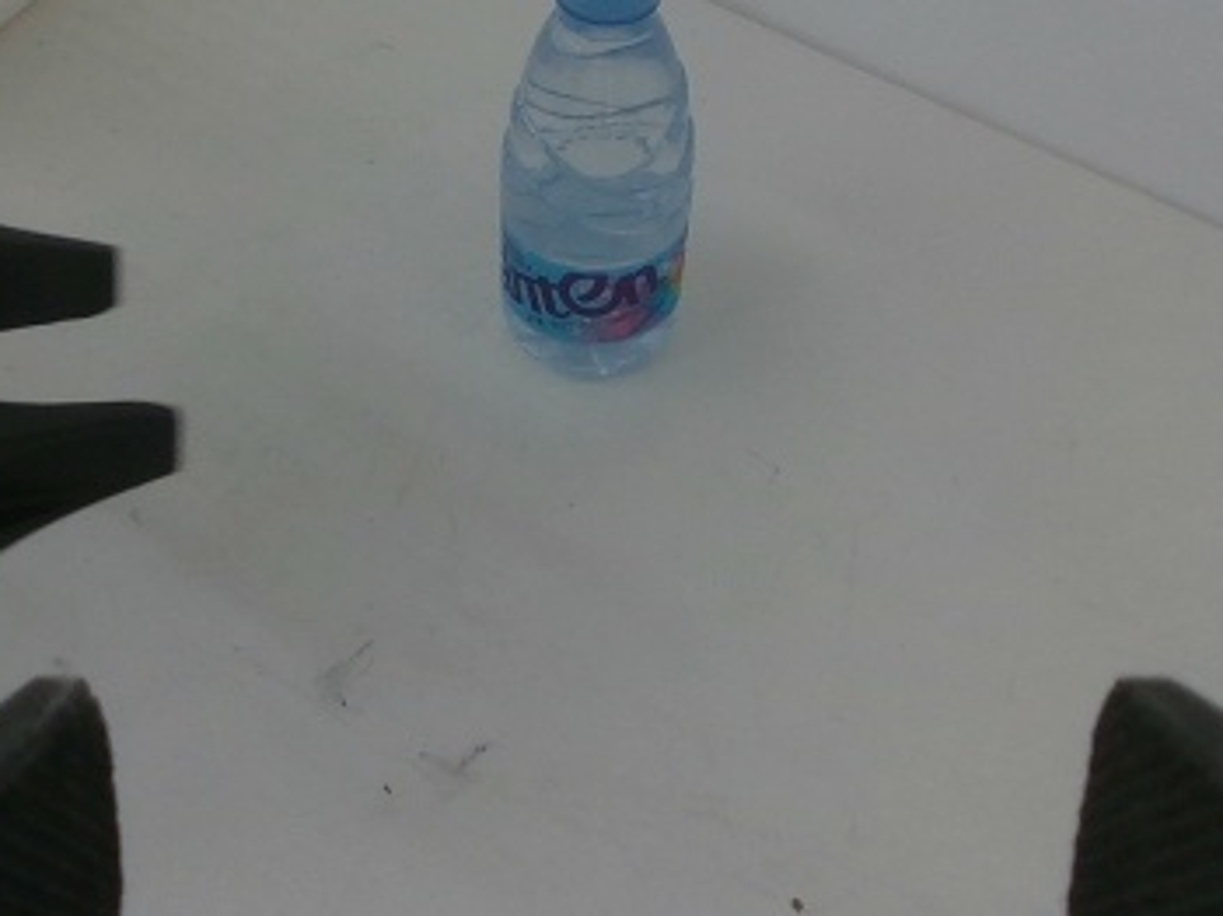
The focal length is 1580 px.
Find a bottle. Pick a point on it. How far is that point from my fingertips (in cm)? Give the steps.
Where the fingertips would meet: at (588, 812), depth ≈ 11.9 cm
Bottle: at (599, 166), depth ≈ 49.0 cm
Ahead = object depth − fingertip depth = 49.0 − 11.9 = 37.1 cm
Right of the fingertips ≈ 2.6 cm
Down from the fingertips ≈ -10.0 cm
Straight-line distance = √(ahead² + right² + down²) = √(37.1² + 2.6² + (-10.0)²) = 38.5 cm
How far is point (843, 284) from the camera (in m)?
0.60
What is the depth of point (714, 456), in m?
0.55
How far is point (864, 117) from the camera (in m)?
0.67
